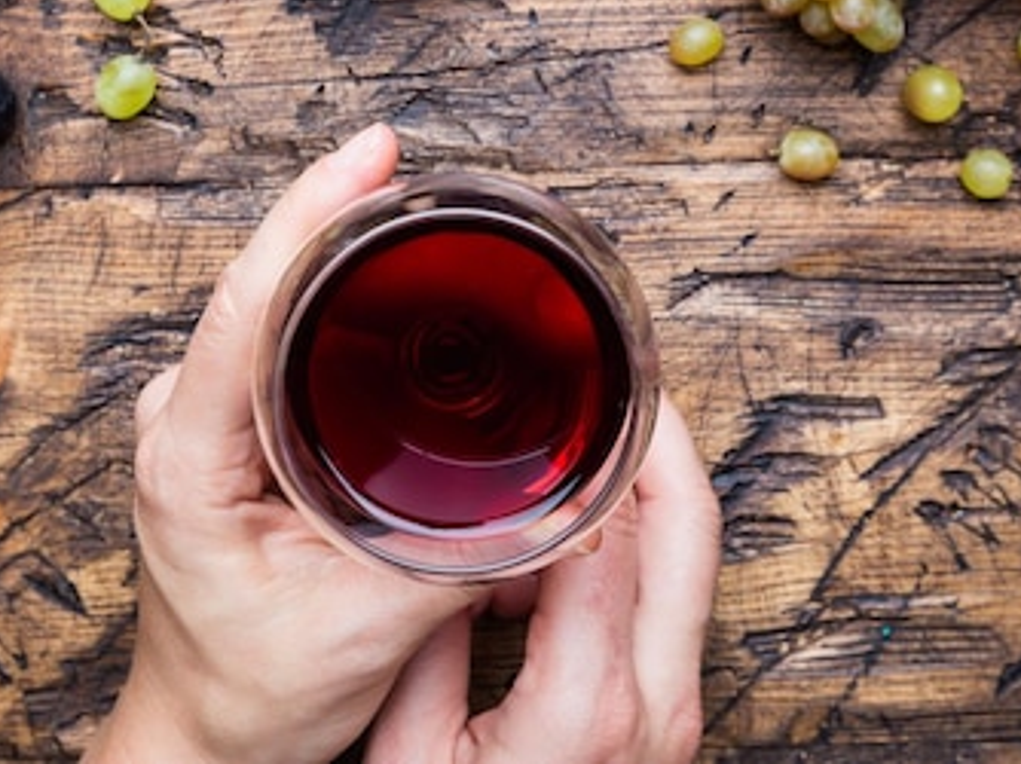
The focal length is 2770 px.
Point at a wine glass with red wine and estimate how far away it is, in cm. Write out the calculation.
Location: (457, 377)
Edge pixels: (386, 563), (530, 187)
Size in pixels = √((530 − 386)² + (563 − 187)²) = 403 px
True size ≈ 8.4 cm
Distance from the camera = focal length × true size / size in pixels = 2770 × 8.4 / 403 = 57.7 cm
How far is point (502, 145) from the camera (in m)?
0.687
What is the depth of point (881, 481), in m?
0.685
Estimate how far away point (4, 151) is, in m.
0.696
